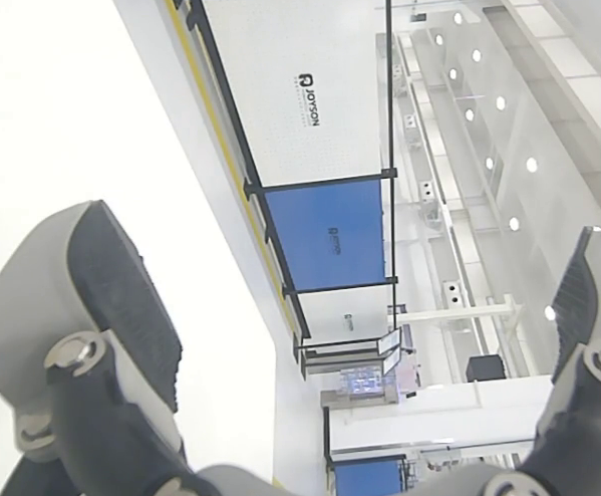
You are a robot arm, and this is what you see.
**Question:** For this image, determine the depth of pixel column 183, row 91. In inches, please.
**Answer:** 90.2 in.

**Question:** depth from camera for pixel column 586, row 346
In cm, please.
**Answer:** 8.2 cm.

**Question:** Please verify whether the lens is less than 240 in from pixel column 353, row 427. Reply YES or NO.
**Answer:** YES.

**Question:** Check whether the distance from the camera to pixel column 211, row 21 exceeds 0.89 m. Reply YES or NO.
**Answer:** YES.

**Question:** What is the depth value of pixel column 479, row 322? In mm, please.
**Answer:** 5057 mm.

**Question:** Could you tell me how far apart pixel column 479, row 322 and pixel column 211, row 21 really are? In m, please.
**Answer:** 4.243 m.

